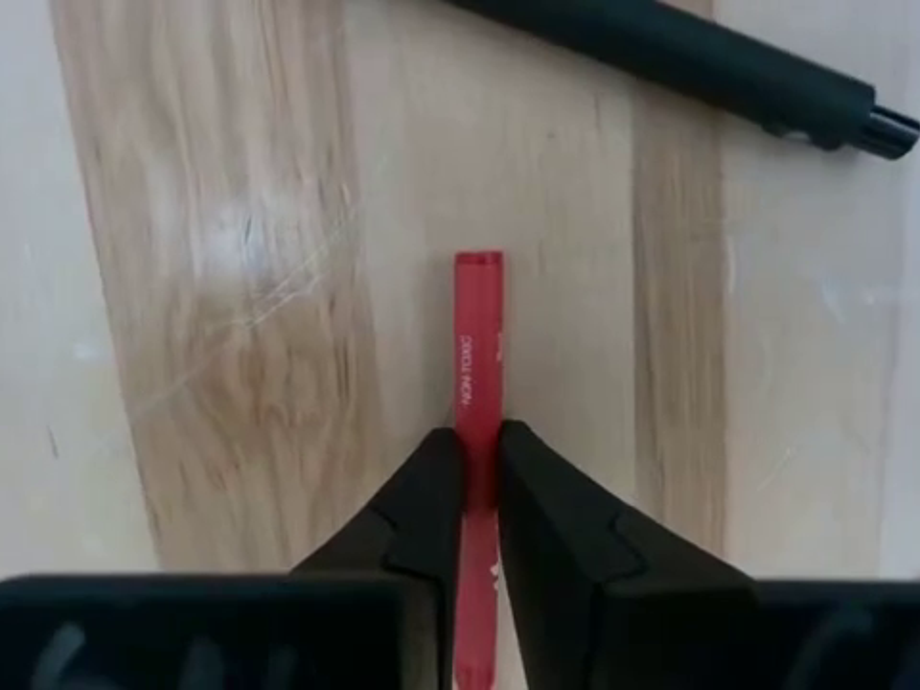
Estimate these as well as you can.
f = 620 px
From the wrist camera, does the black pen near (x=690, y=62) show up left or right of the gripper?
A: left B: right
B: right
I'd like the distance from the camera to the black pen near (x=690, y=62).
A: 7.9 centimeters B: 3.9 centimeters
A: 7.9 centimeters
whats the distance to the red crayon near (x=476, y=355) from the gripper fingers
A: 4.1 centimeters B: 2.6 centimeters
B: 2.6 centimeters
